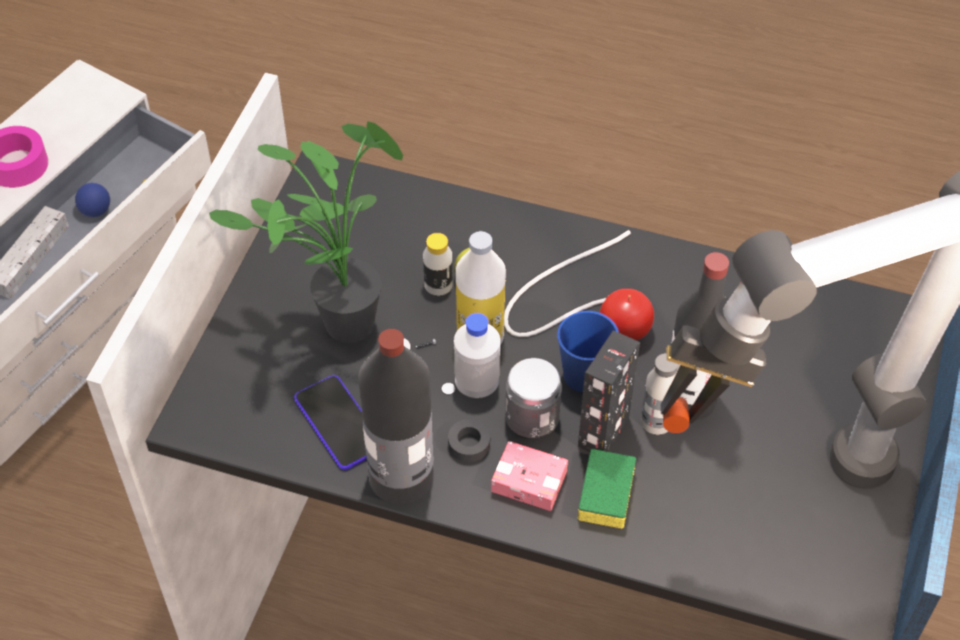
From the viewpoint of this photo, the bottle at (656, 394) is 6.6 ft away.
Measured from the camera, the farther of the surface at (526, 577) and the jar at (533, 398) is the surface at (526, 577).
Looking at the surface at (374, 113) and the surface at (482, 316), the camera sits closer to the surface at (482, 316).
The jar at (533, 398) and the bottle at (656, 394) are 0.5 ft apart.
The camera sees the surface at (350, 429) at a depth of 6.9 ft.
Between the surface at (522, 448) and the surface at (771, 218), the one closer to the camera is the surface at (522, 448).
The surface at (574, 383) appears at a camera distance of 7.0 ft.
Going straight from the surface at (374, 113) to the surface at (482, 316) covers 5.9 ft.
